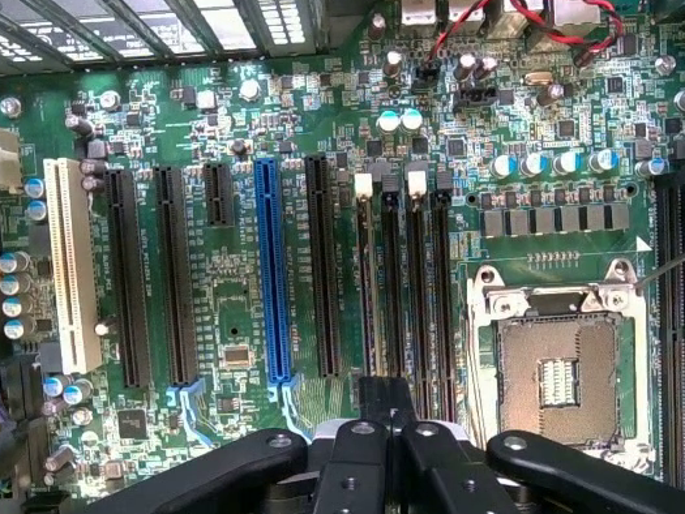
(1) What is the true 3D distance from the empty processor socket located at x=561, y=360 to point x=535, y=1?
Solution: 0.140 m.
(2) Can you tell how far point x=316, y=9 is from the camera?
Solution: 0.175 m.
(3) For the log: distance between point x=658, y=185 and point x=547, y=459?
Solution: 0.158 m.
(4) Point x=542, y=315 is how far from point x=599, y=43?
Solution: 0.110 m.
